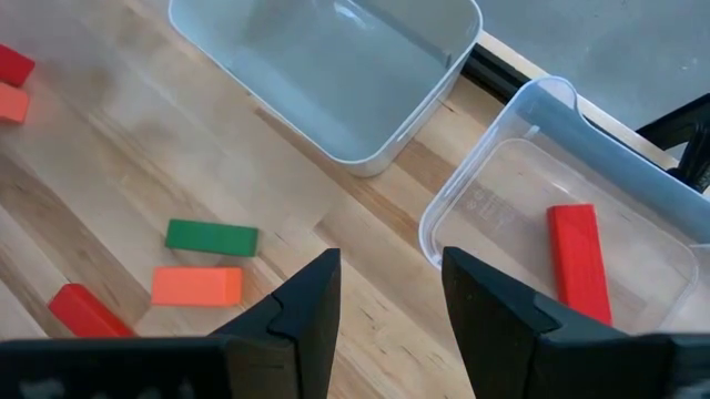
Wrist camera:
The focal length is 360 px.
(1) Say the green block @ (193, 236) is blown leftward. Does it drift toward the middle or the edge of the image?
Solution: the edge
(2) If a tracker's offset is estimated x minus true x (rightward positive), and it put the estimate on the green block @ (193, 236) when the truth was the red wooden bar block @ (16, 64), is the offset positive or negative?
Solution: positive
